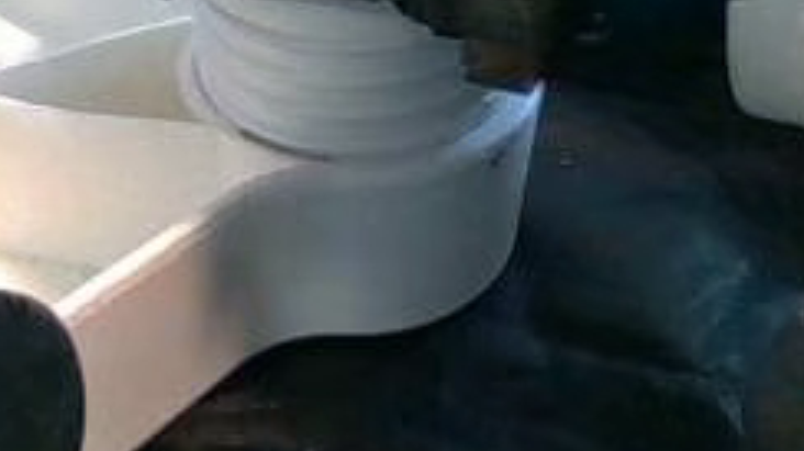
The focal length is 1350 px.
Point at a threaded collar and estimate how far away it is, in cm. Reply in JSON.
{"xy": [317, 60], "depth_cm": 19.0}
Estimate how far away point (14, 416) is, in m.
0.09
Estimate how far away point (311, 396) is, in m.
0.20
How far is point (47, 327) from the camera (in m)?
0.10
